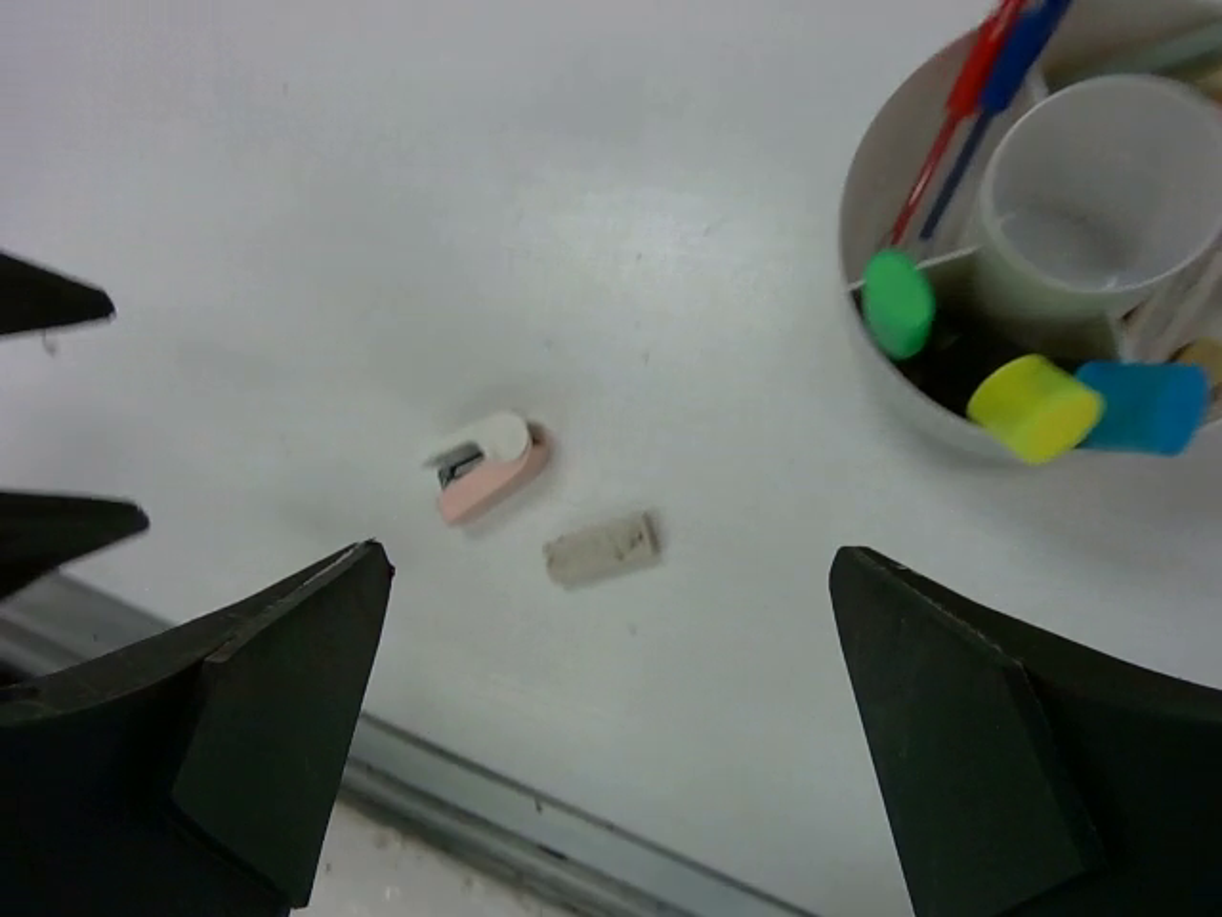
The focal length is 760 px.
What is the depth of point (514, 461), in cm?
36.0
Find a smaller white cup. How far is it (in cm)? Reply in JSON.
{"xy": [1100, 190], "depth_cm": 24.4}
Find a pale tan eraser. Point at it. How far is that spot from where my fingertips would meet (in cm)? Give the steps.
Where the fingertips would meet: at (604, 561), depth ≈ 14.9 cm
Pale tan eraser: at (621, 545), depth ≈ 35.6 cm
Ahead = object depth - fingertip depth = 35.6 - 14.9 = 20.7 cm
Right of the fingertips ≈ 0.8 cm
Down from the fingertips ≈ 2.2 cm
Straight-line distance = √(ahead² + right² + down²) = √(20.7² + 0.8² + 2.2²) = 20.8 cm
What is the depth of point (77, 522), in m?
0.22
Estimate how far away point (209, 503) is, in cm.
45.0
